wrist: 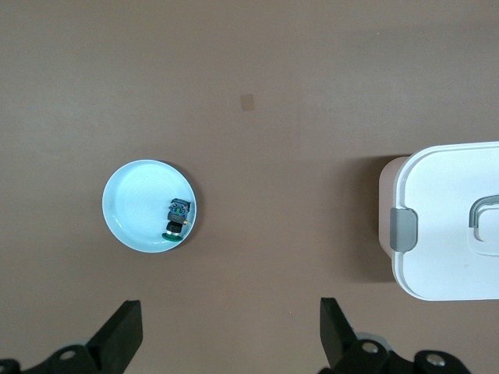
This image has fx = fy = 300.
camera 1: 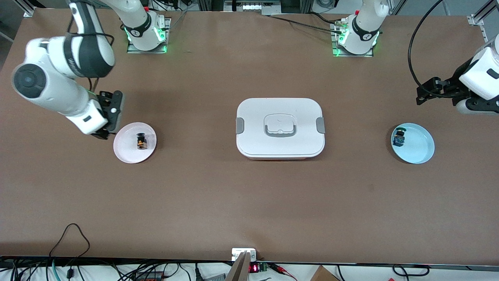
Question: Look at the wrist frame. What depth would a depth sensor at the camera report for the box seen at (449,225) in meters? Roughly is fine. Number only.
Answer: 0.44

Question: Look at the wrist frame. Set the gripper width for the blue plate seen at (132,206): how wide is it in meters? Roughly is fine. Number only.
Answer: 0.19

